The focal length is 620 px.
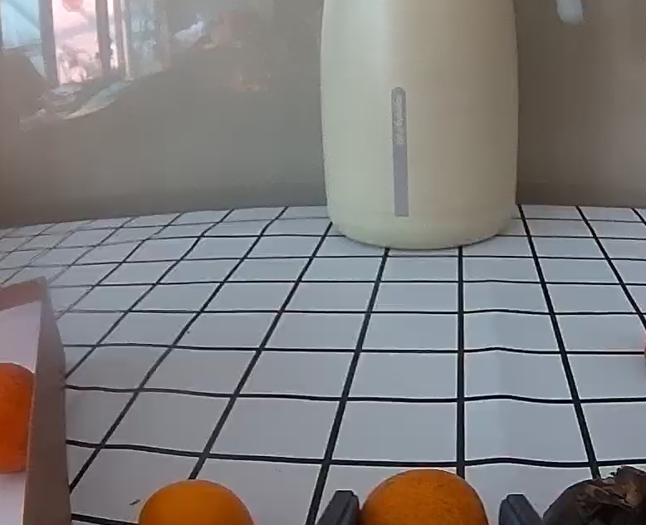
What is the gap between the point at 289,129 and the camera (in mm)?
525

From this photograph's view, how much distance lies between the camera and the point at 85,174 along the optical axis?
581mm

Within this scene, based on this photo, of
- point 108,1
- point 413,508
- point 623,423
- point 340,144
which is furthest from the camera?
point 108,1

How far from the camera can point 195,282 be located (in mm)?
381

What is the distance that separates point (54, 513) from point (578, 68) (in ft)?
1.534

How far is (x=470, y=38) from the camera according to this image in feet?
1.153

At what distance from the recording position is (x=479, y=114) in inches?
14.44

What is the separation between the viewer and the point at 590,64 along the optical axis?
1.480ft

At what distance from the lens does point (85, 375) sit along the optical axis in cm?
28.5

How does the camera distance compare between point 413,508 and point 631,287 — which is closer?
point 413,508

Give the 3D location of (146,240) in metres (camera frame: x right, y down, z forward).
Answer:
(-0.137, -0.020, 0.470)

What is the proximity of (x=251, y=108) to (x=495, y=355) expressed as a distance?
0.344m

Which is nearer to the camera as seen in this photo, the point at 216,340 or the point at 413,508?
the point at 413,508

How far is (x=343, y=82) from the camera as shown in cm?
37.8

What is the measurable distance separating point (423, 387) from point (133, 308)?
0.188 m

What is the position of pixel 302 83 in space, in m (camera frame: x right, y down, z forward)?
(-0.021, -0.151, 0.509)

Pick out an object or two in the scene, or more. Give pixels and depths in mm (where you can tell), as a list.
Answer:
- cream thermos jug [420,51]: 350 mm
- loose orange [195,517]: 154 mm
- dark dried fruit [623,513]: 129 mm
- open cardboard box [45,450]

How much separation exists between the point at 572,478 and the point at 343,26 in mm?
294
